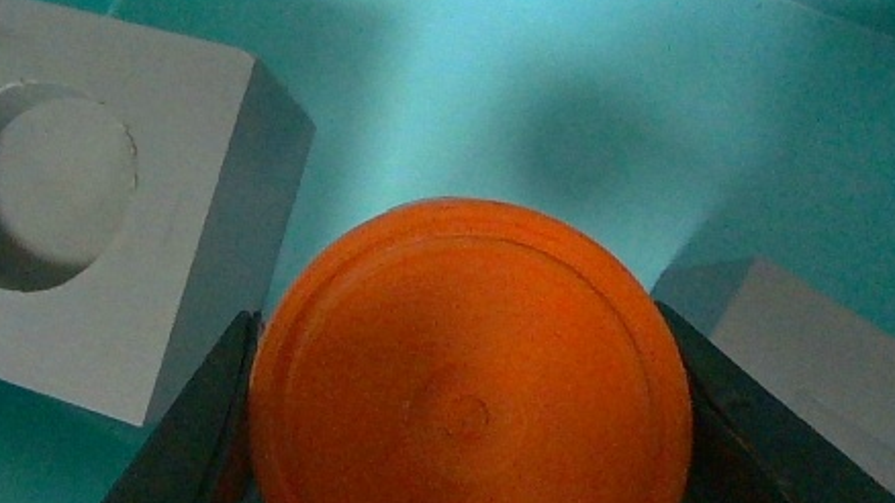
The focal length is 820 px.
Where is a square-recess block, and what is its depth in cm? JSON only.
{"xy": [78, 185], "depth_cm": 20.8}
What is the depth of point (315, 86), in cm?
28.2
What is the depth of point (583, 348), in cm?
8.3
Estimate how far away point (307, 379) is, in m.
0.08
